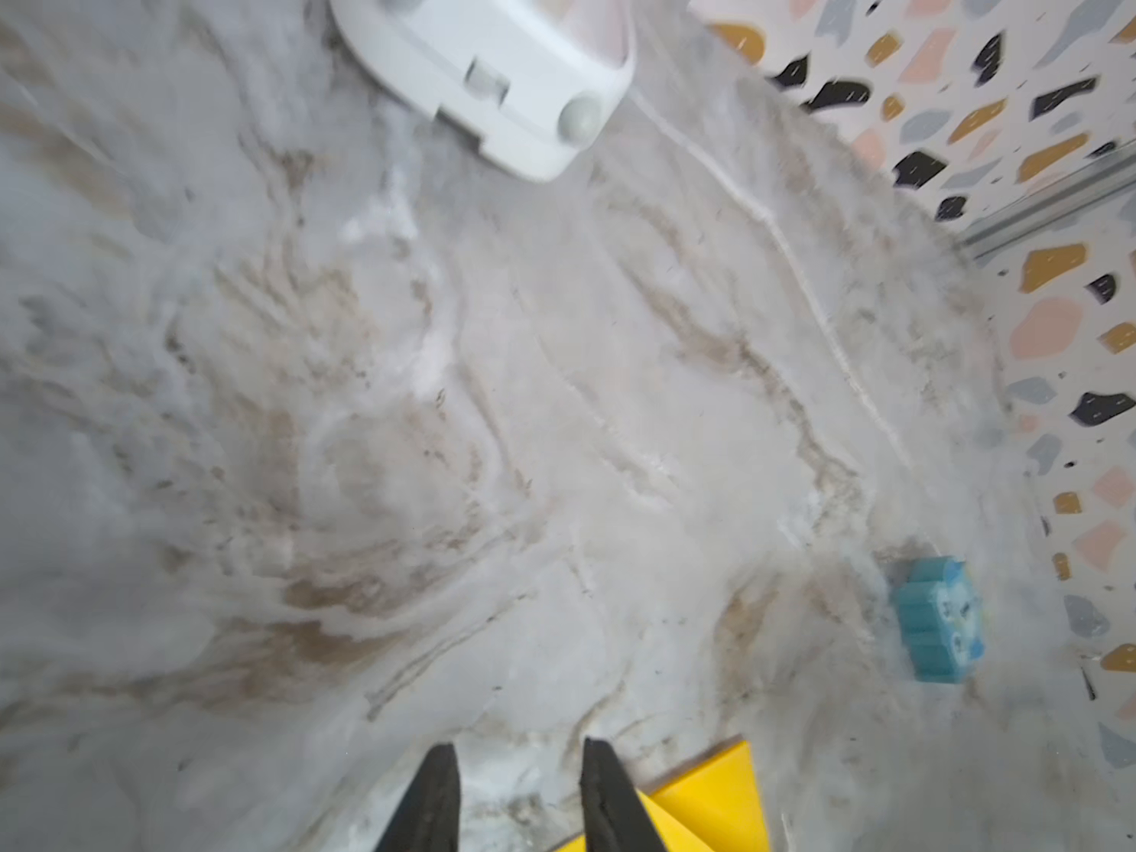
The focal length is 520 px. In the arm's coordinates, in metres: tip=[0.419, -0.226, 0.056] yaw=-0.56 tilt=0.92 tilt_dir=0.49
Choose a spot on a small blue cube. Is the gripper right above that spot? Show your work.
Small blue cube: pixel (937, 603)
Where the gripper would land: (419, 747)
Gap right in the image ~ 0.283 m
Gap up in the image ~ 0.043 m
Image right, in the arm's axes = (cos(yaw), sin(yaw)) = (cos(-0.56), sin(-0.56)) = (0.847, -0.531)
Image up, in the arm's axes = (-sin(yaw), cos(yaw)) = (0.531, 0.847)
Move = gap right * image right + gap up * image up = 0.283 * (0.847, -0.531) + 0.043 * (0.531, 0.847) = (0.263, -0.114) m
New position = tip + move = (0.419, -0.226) + (0.263, -0.114) = (0.682, -0.340) m
Length of the move = sqrt(0.263**2 + (-0.114)**2) = 0.287 m
Lined up (within 0.02 m)? 0.287 >= 0.02, so no
